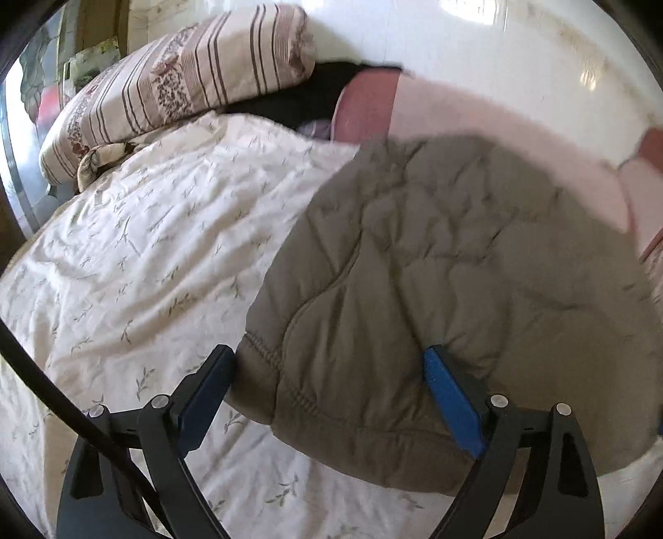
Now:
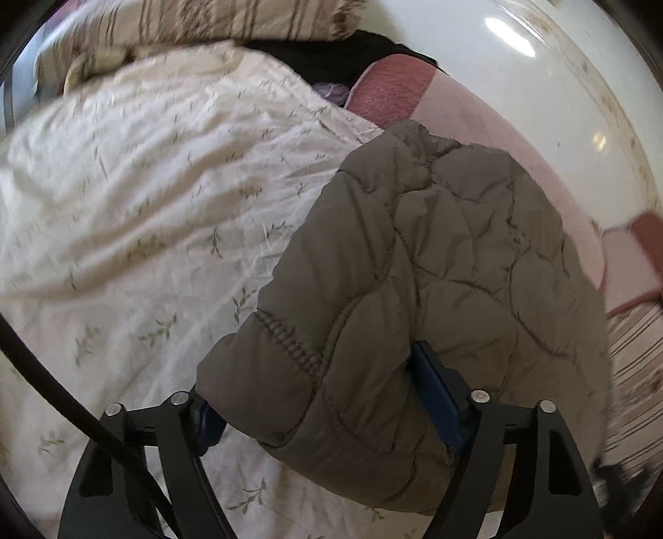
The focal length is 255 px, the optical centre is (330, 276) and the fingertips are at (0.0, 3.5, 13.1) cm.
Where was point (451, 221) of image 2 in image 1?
[422, 210]
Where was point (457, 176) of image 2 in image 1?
[426, 171]
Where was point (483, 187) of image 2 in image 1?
[451, 174]
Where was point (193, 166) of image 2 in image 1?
[208, 230]
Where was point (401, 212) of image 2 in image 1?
[367, 219]
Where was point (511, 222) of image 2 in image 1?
[491, 194]
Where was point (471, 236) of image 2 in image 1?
[447, 217]
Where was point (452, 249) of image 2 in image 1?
[429, 232]
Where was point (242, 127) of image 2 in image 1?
[242, 187]
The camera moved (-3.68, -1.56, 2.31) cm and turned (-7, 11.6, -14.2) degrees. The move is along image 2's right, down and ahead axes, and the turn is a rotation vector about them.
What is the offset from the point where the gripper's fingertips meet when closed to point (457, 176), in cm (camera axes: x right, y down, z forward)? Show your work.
Same point in image 1: (426, 171)
Lens distortion: too large to triangulate
Depth by eye ≈ 18.1 cm
Right of the camera ≈ 10.6 cm
Down from the camera ≈ -8.3 cm
From the fingertips = (right, down, depth) - fingertips = (10.6, -8.3, 18.1) - (0.0, 3.5, 13.1) = (10.6, -11.8, 5.0) cm
Between the fingers? no
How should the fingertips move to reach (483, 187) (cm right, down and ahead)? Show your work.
Same point in image 1: (451, 174)
Lens distortion: too large to triangulate
Depth by eye ≈ 17.5 cm
Right of the camera ≈ 12.8 cm
Down from the camera ≈ -7.4 cm
From the fingertips = (right, down, depth) - fingertips = (12.8, -7.4, 17.5) - (0.0, 3.5, 13.1) = (12.8, -10.9, 4.4) cm
Between the fingers? no
